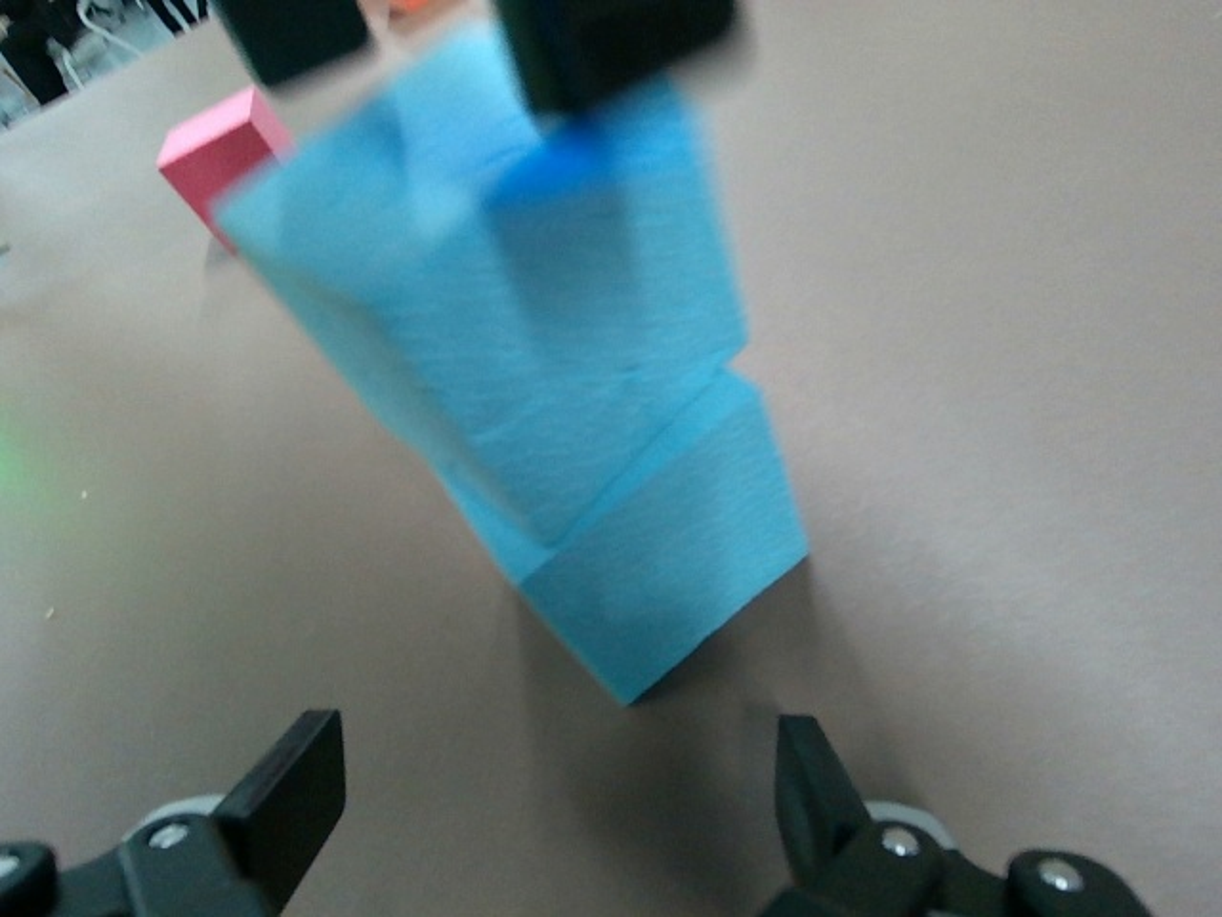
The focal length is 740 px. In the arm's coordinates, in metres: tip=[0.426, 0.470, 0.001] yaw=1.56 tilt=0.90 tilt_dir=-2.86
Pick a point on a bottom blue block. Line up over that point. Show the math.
Bottom blue block: at (694, 530)
Spot straight below the gripper: (587, 748)
Gap right in the picture ≈ 0.039 m
Gap up in the picture ≈ 0.026 m
Picture right, in the arm's axes = (cos(yaw), sin(yaw)) = (cos(1.56), sin(1.56)) = (0.011, 1.000)
Picture up, in the arm's axes = (-sin(yaw), cos(yaw)) = (-1.000, 0.011)
Move = gap right · picture right + gap up · picture up = 0.039 · (0.011, 1.000) + 0.026 · (-1.000, 0.011) = (-0.026, 0.039) m
Goal = tip + move = (0.426, 0.470) + (-0.026, 0.039) = (0.400, 0.509) m
Distance to move = √((-0.026)² + 0.039²) = 0.047 m
Lined up before moving (within 0.02 m)? 0.047 ≥ 0.02, so no
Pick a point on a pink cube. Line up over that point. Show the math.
Pink cube: at (218, 144)
Spot straight below the gripper: (587, 748)
Gap right in the picture ≈ -0.202 m
Gap up in the picture ≈ 0.345 m
Picture right, in the arm's axes = (cos(yaw), sin(yaw)) = (cos(1.56), sin(1.56)) = (0.011, 1.000)
Picture up, in the arm's axes = (-sin(yaw), cos(yaw)) = (-1.000, 0.011)
Move = gap right · picture right + gap up · picture up = -0.202 · (0.011, 1.000) + 0.345 · (-1.000, 0.011) = (-0.347, -0.198) m
Goal = tip + move = (0.426, 0.470) + (-0.347, -0.198) = (0.079, 0.272) m
Distance to move = √((-0.347)² + (-0.198)²) = 0.400 m
Lined up before moving (within 0.02 m)? 0.400 ≥ 0.02, so no
